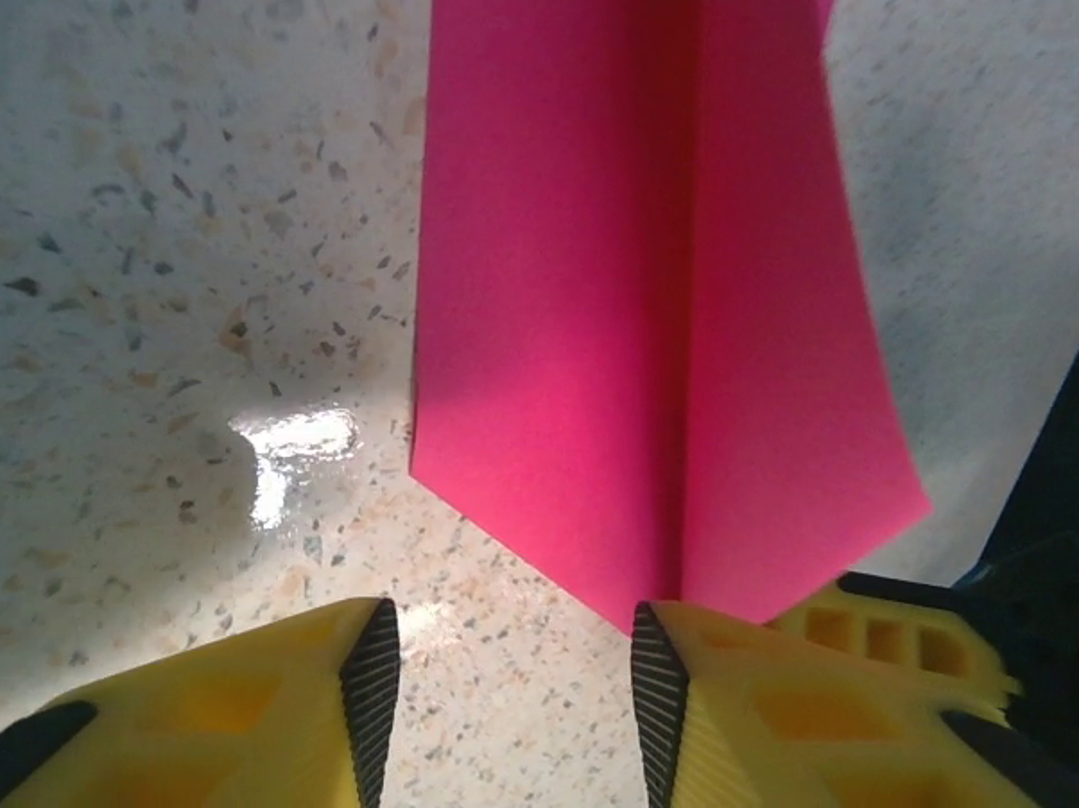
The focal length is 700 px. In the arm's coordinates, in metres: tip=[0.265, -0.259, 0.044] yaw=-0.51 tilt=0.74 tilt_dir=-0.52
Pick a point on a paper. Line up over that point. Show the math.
Paper: at (586, 257)
Where the gripper would land: (381, 517)
Error right in the picture ≈ 0.043 m
Error up in the picture ≈ 0.036 m
Picture right, in the arm's axes = (cos(yaw), sin(yaw)) = (cos(-0.51), sin(-0.51)) = (0.873, -0.488)
Picture up, in the arm's axes = (-sin(yaw), cos(yaw)) = (0.488, 0.873)
Move = error right × picture right + error up × picture up = 0.043 × (0.873, -0.488) + 0.036 × (0.488, 0.873) = (0.055, 0.010) m
New position = tip + move = (0.265, -0.259) + (0.055, 0.010) = (0.320, -0.249) m
Length of the move = √(0.055² + 0.010²) = 0.056 m
Lined up before moving (within 0.02 m)? 0.056 ≥ 0.02, so no
